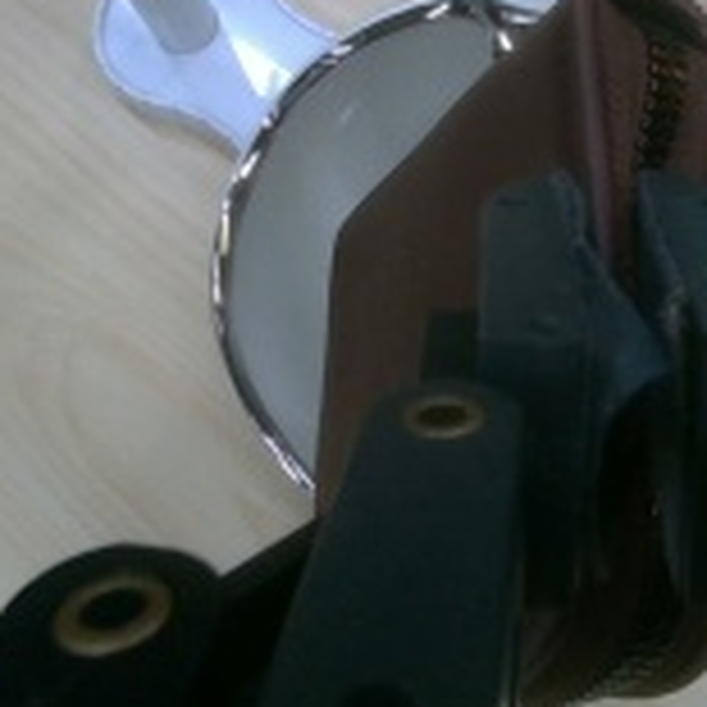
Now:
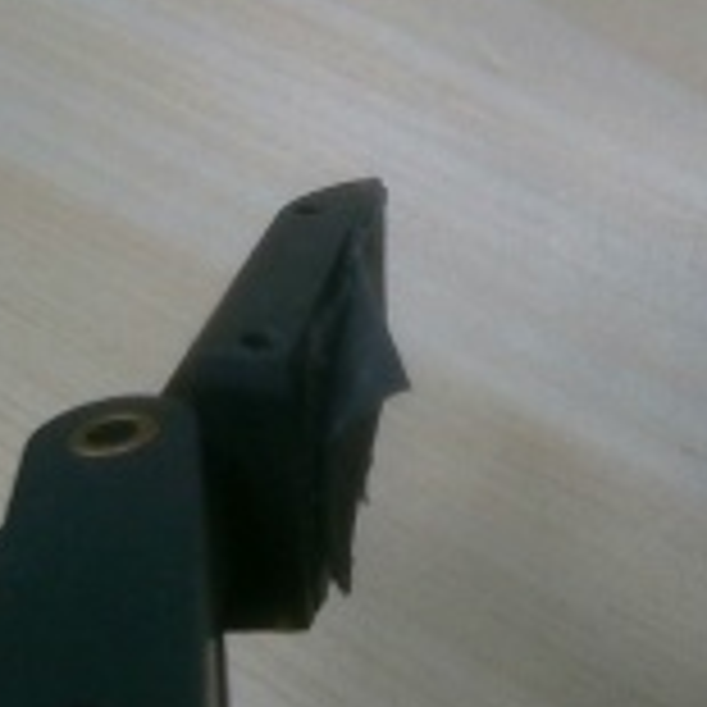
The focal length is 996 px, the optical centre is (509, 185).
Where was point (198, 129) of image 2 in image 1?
out of view
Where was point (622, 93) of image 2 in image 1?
out of view
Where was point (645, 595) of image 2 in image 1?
out of view
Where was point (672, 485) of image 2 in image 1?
out of view
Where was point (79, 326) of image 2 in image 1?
out of view
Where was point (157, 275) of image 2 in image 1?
out of view
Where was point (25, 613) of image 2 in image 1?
on the gripper
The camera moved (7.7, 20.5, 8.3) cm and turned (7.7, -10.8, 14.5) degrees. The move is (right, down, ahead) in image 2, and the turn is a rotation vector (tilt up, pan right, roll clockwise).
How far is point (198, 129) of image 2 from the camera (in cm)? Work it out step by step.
Match in image 1: out of view, so can't triangulate
Depth ≈ 15.7 cm
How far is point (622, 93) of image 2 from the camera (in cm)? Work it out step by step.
Match in image 1: out of view, so can't triangulate
Depth ≈ 14.0 cm
